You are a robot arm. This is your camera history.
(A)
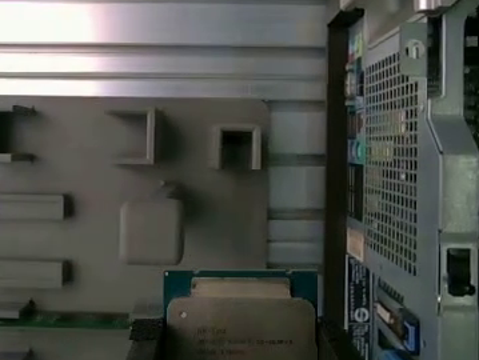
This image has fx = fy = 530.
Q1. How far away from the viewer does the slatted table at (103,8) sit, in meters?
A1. 0.378 m

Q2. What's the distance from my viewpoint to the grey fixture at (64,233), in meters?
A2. 0.379 m

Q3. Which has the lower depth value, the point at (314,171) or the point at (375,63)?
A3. the point at (375,63)

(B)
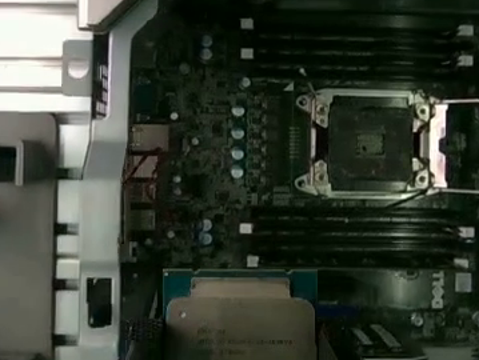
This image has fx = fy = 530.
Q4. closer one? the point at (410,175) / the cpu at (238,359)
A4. the cpu at (238,359)

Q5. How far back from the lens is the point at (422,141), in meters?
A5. 0.366 m

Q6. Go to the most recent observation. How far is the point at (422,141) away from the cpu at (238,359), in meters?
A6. 0.257 m

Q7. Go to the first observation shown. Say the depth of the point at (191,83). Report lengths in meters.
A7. 0.385 m

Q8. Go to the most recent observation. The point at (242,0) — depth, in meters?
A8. 0.335 m

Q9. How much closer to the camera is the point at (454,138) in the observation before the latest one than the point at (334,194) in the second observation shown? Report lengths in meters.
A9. 0.139 m

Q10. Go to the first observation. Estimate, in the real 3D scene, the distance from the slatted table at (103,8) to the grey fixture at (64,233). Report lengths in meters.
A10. 0.168 m

